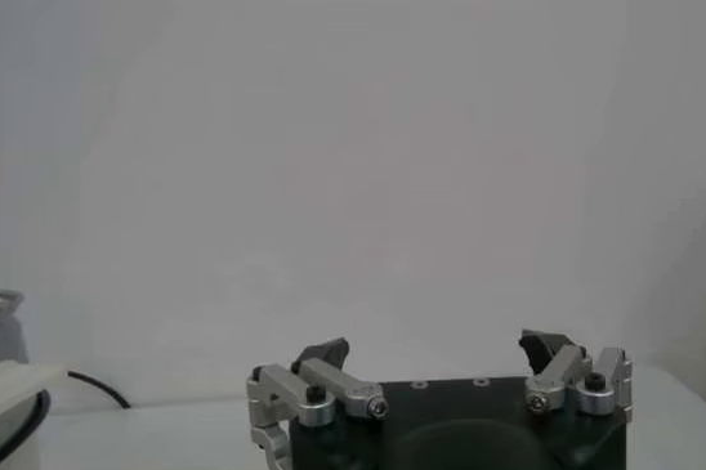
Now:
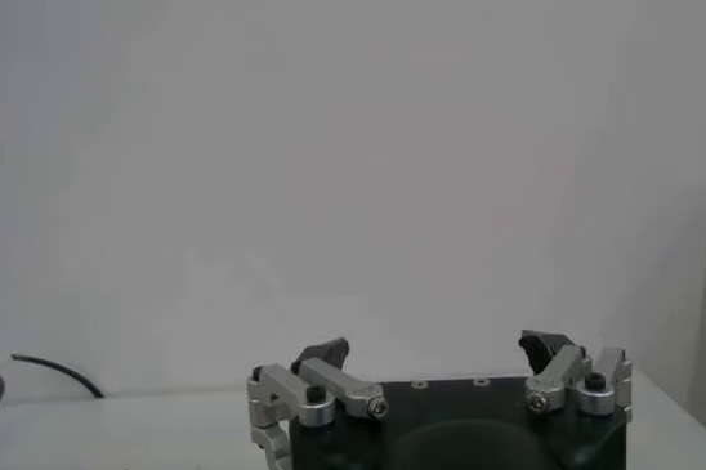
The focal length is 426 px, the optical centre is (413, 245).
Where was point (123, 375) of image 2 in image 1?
[148, 385]
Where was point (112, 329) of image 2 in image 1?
[138, 340]
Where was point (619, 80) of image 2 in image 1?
[631, 80]
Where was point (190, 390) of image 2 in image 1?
[214, 399]
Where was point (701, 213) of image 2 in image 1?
out of view
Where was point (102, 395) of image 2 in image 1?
[129, 406]
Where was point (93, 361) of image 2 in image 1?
[120, 372]
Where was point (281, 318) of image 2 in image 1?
[302, 326]
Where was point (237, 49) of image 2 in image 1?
[254, 63]
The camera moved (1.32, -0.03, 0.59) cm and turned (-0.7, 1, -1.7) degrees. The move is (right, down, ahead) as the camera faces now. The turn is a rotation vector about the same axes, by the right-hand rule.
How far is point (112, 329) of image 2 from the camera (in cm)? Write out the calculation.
Match in image 1: (138, 340)
Lens distortion: small
Without the rotation = (138, 340) rotated by (0.7, -1, 1.7) degrees = (125, 327)
Parallax in x = 125 - 112 = 13 px
Pixels from centre = 125 - 413 = -288 px
Depth = (focal length * move right - pixels from centre * move ahead) / parallax = (426 * 1.32 - (-288) * 0.59) / 13 = (562.32 - (-169.92)) / 13 = 732.24 / 13 = 56.3 cm
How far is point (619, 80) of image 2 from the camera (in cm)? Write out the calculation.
Match in image 1: (631, 80)
Lens distortion: small
Without the rotation = (631, 80) rotated by (0.7, -1, 1.7) degrees = (628, 82)
Parallax in x = 628 - 619 = 9 px, too small to triangulate
Depth by eye: about 49.2 cm
